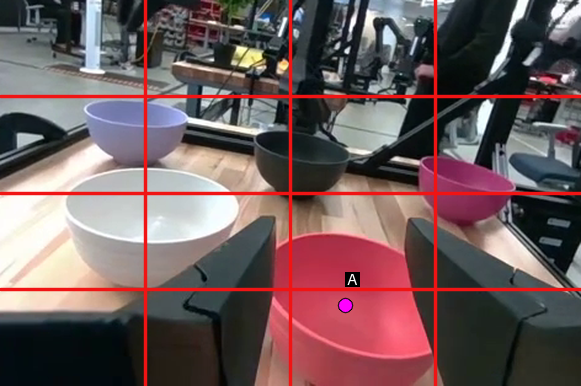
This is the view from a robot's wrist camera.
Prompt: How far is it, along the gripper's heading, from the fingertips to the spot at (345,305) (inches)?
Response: 8.3

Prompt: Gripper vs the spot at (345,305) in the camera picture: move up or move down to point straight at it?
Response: down

